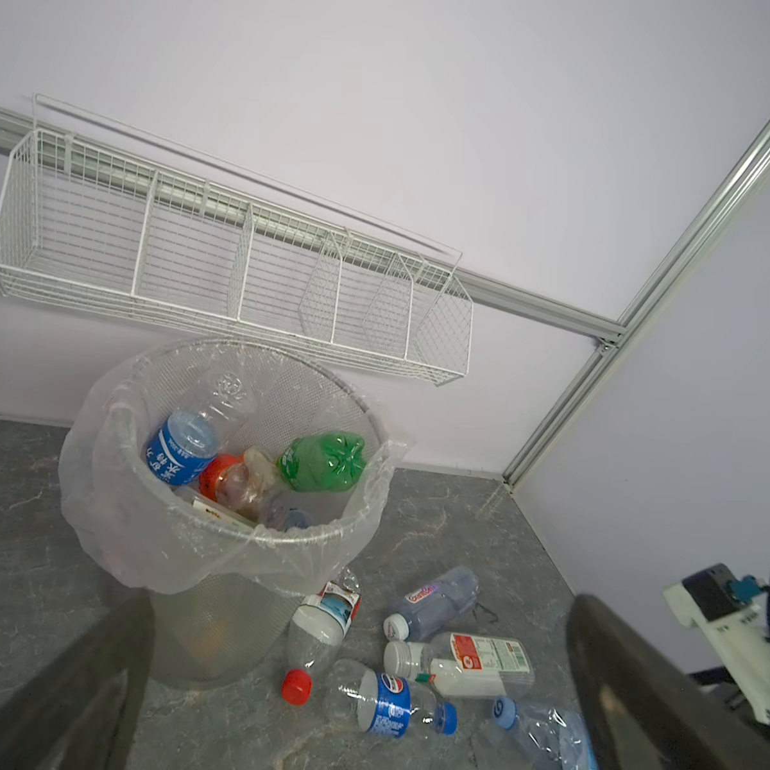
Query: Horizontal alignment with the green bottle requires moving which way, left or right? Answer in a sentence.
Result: The green bottle lies to the gripper's left.
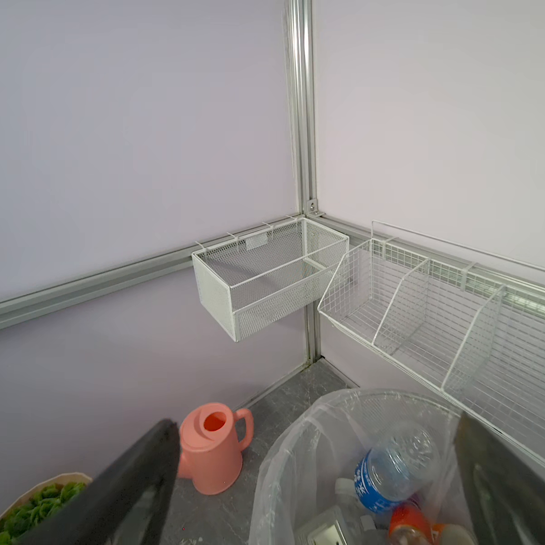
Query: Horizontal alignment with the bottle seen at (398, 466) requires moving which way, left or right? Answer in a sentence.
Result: The bottle seen at (398, 466) lies to the gripper's right.
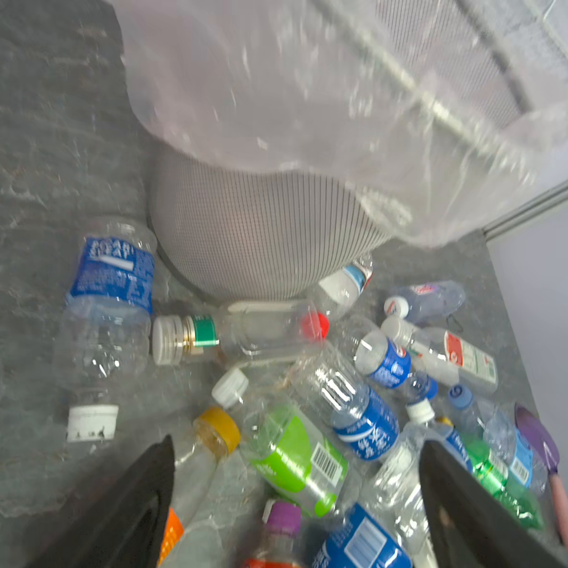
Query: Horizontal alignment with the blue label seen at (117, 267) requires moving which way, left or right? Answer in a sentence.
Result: The blue label seen at (117, 267) lies to the gripper's left.
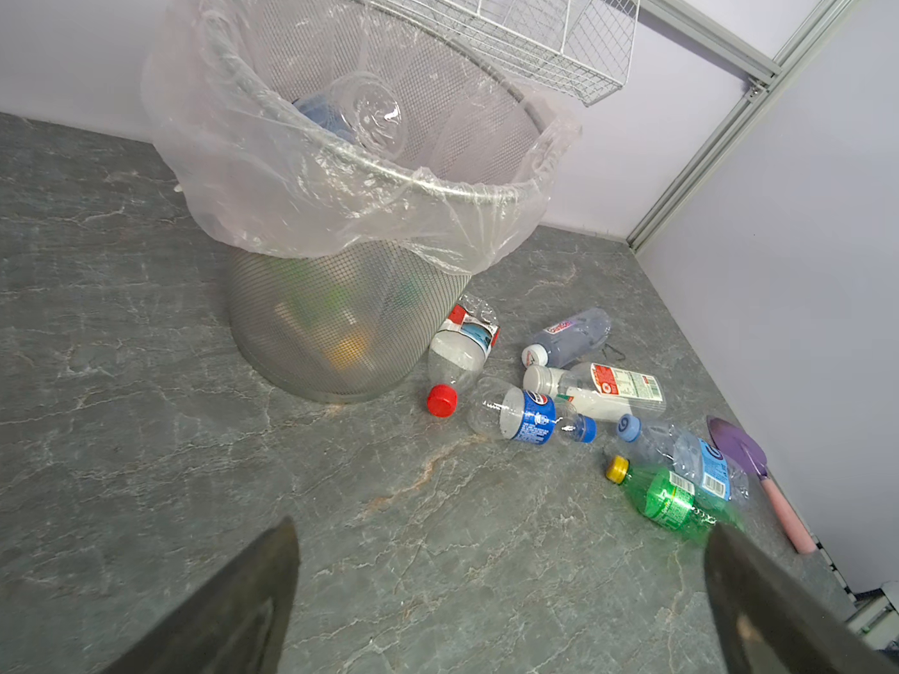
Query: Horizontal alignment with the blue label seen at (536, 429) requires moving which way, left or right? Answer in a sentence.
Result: The blue label seen at (536, 429) lies to the gripper's right.
